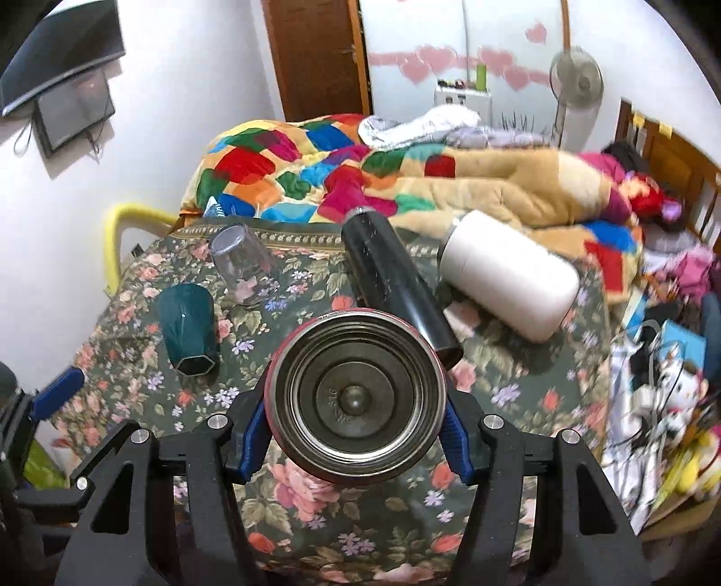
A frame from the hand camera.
<question>Depth estimate for pixel [544, 428], please.</question>
<answer>181 mm</answer>
<question>Give me the range from the camera to pixel [430, 436].</question>
<answer>78 mm</answer>
<question>How far away from the viewer does pixel [340, 307] sit?</question>
<answer>297 mm</answer>
